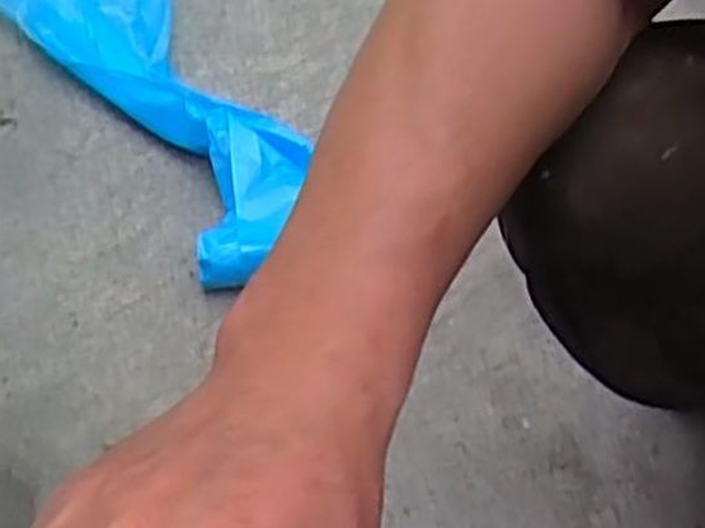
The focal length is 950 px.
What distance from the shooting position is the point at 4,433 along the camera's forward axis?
2.129ft

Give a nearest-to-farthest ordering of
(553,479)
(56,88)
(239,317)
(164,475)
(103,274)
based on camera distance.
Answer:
(164,475) < (239,317) < (553,479) < (103,274) < (56,88)

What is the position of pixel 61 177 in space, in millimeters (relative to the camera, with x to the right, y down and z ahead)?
(-245, -73, 783)

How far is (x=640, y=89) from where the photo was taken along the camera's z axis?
1.145ft

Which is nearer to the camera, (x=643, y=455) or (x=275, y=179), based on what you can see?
(x=643, y=455)

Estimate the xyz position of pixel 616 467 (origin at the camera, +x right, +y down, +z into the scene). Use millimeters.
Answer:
(176, 137, 663)

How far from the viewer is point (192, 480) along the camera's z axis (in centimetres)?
22.9

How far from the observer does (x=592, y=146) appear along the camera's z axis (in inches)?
13.71

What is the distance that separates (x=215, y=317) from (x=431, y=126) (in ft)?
1.429

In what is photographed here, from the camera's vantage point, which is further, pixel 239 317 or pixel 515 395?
pixel 515 395

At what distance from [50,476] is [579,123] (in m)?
0.449

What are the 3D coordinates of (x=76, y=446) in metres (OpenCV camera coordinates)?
(-0.191, 0.127, 0.651)

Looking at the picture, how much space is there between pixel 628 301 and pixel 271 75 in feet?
1.856

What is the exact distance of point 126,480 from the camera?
235 millimetres

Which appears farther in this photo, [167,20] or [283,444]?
[167,20]

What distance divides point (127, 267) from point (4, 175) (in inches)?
5.56

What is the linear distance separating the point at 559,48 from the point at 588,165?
0.147ft

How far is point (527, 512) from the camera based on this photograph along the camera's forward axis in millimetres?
641

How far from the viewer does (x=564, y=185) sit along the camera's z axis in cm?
35.3

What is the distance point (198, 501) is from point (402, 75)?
6.30 inches

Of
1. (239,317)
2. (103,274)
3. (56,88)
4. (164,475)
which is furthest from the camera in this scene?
(56,88)

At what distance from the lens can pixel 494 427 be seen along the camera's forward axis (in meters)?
0.676

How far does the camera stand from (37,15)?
855mm
